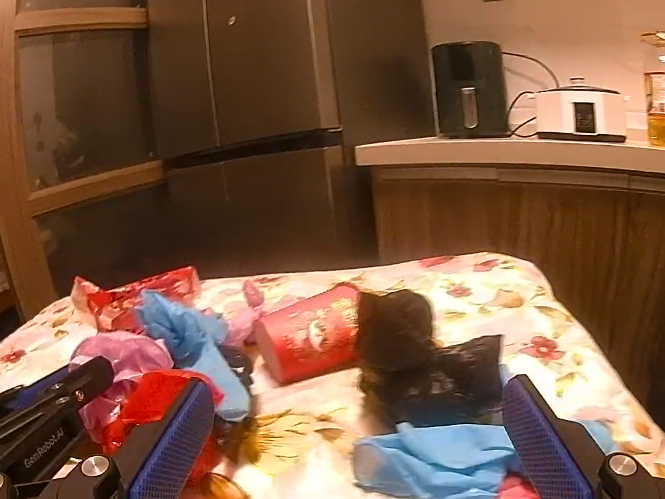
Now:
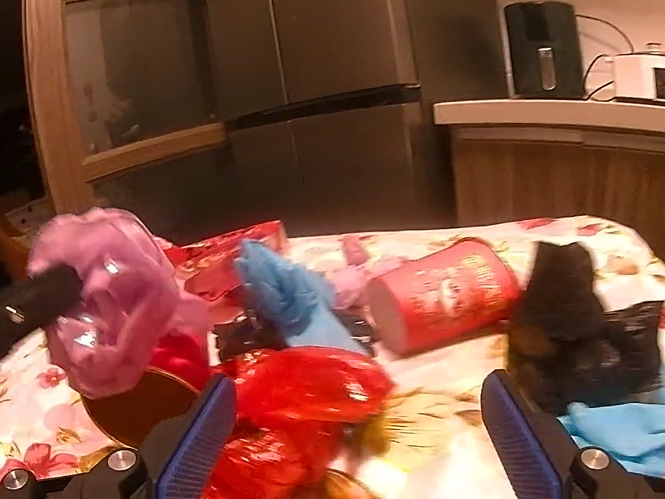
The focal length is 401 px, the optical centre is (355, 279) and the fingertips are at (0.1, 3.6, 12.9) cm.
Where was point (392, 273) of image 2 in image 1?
[270, 315]
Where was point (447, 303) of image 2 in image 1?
[315, 340]
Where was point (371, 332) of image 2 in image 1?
[249, 364]
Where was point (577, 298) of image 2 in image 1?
[397, 337]
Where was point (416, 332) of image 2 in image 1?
[288, 365]
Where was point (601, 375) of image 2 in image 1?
[431, 400]
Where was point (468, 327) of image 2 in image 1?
[337, 360]
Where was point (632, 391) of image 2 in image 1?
[467, 414]
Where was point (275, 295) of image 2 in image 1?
[168, 335]
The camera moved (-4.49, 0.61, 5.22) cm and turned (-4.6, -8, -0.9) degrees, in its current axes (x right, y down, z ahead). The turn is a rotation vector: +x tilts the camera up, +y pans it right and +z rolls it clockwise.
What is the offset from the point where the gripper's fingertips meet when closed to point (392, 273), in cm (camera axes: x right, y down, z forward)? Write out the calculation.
Match in image 1: (270, 315)
Lens distortion: small
Corrected for the turn = (270, 315) rotated by (4.6, 8, 0.9) degrees = (327, 281)
Parallax in x = 327 − 392 = -65 px
Pixels from centre = 327 − 355 = -28 px
Depth = (focal length × move right − pixels from centre × move ahead) ÷ parallax = (401 × (-4.49) − (-28) × 5.22) ÷ (-65) = (-1800.49 − (-146.16)) ÷ (-65) = -1654.33 ÷ (-65) = 25.5 cm
Right of the camera = (x − centre x) × depth ÷ focal length = (392 − 355) × 25.5 ÷ 401 = 2.4 cm
Down from the camera = (y − centre y) × depth ÷ focal length = (273 − 279) × 25.5 ÷ 401 = -0.4 cm
Offset = (right, down, depth) − fingertips = (2.4, -0.4, 25.5) − (0.1, 3.6, 12.9) = (2.3, -4.0, 12.6) cm
Between the fingers? no
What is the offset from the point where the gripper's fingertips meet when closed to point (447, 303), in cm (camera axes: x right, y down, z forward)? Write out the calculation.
Match in image 1: (315, 340)
Lens distortion: small
Corrected for the turn = (315, 340) rotated by (4.6, 8, 0.9) degrees = (371, 307)
Parallax in x = 371 − 447 = -76 px
Pixels from centre = 371 − 355 = 16 px
Depth = (focal length × move right − pixels from centre × move ahead) ÷ parallax = (401 × (-4.49) − 16 × 5.22) ÷ (-76) = (-1800.49 − 83.52) ÷ (-76) = -1884.01 ÷ (-76) = 24.8 cm
Right of the camera = (x − centre x) × depth ÷ focal length = (447 − 355) × 24.8 ÷ 401 = 5.7 cm
Down from the camera = (y − centre y) × depth ÷ focal length = (303 − 279) × 24.8 ÷ 401 = 1.5 cm
Offset = (right, down, depth) − fingertips = (5.7, 1.5, 24.8) − (0.1, 3.6, 12.9) = (5.6, -2.1, 11.9) cm
Between the fingers? no
